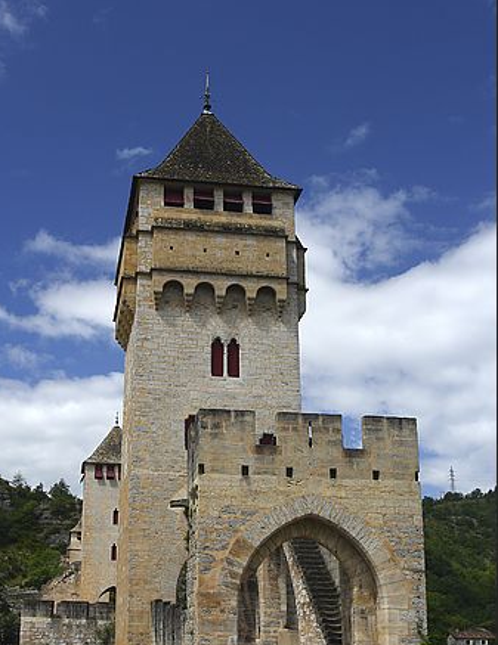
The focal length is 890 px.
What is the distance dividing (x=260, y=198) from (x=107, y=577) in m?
18.6

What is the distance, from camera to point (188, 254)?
25.0 meters

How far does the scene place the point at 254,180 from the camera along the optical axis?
2683 cm

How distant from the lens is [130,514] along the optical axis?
22934 mm

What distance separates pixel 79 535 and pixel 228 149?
22319 millimetres

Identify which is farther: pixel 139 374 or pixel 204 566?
pixel 139 374

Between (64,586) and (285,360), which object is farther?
(64,586)

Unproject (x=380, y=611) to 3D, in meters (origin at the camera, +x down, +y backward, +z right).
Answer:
(5.22, -15.81, 2.37)

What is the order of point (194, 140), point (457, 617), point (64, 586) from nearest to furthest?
point (194, 140), point (64, 586), point (457, 617)

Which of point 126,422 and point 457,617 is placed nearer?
point 126,422

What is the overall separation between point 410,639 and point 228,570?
3.43 metres

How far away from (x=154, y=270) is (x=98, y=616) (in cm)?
1102

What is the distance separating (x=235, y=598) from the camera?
15.4 meters

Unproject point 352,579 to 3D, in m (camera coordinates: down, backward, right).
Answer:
(4.81, -16.45, 1.93)

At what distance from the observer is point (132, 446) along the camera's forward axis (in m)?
23.6

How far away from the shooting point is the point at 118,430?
4239 cm

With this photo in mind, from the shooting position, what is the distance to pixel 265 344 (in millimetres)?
25122

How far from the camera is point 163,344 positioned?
80.5ft

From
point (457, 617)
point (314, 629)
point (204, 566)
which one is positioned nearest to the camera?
point (204, 566)

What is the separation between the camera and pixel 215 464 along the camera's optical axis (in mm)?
15852

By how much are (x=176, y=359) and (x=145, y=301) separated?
1835 mm

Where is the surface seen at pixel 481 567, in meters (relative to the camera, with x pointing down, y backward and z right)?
(15.92, -57.03, 15.07)

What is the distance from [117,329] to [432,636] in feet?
50.7
